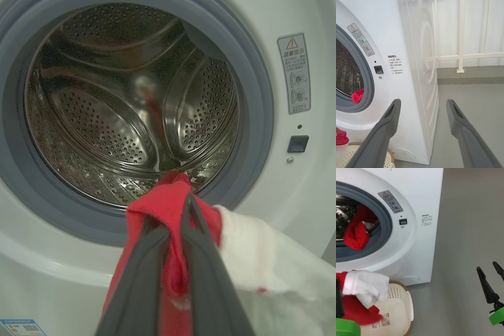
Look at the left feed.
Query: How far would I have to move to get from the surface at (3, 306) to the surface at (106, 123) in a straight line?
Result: 0.473 m
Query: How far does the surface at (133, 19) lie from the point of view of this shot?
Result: 0.523 m
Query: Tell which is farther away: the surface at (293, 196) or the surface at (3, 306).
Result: the surface at (3, 306)
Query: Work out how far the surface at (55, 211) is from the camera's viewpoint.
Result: 0.327 m
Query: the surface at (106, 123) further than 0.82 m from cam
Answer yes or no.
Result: no
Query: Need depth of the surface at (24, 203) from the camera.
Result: 0.312 m
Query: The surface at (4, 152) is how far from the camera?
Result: 0.276 m
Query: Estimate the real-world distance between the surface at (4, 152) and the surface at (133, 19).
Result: 0.419 m
